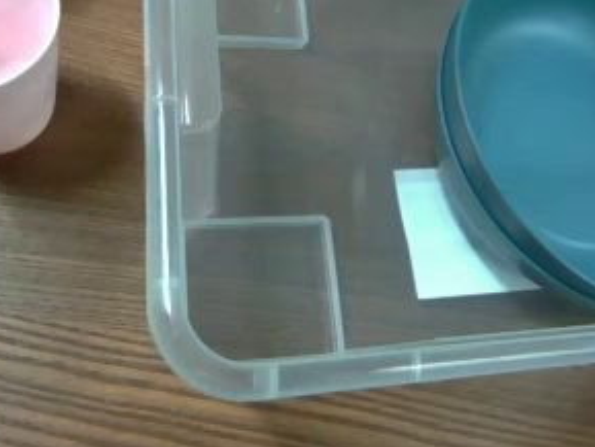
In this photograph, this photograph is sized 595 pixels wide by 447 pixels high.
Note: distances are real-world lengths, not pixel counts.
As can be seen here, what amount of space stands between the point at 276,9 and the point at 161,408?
0.221 m

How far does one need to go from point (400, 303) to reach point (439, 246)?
3.9cm

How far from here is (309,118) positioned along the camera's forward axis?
358 millimetres

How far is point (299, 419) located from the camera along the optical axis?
31.2 cm

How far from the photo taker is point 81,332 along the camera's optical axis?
30.3 centimetres

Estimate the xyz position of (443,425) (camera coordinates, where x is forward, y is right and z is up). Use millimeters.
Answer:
(326, 70, -96)

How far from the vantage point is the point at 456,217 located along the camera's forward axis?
1.177ft

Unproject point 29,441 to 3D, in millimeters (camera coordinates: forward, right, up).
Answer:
(286, -112, -90)

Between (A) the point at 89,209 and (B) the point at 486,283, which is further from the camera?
(B) the point at 486,283

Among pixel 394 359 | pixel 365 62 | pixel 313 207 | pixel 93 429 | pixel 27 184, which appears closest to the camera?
pixel 394 359

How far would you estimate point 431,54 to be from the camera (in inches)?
15.21

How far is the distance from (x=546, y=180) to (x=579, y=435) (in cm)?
13.2

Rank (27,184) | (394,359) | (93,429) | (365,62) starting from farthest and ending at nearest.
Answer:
(365,62)
(27,184)
(93,429)
(394,359)

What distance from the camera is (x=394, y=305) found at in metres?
0.338

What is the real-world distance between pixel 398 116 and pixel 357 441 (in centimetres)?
17.1

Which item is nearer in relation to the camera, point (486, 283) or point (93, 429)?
point (93, 429)

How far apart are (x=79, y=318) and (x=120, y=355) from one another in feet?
0.082

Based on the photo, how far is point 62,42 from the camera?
34.1 centimetres

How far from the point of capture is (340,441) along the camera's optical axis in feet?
1.030

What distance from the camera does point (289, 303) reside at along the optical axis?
0.327 m

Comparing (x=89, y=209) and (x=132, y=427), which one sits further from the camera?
(x=89, y=209)

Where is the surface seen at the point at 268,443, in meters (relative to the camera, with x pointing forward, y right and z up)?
(0.307, -0.013, -0.098)

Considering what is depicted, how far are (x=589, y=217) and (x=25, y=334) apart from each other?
0.950 feet
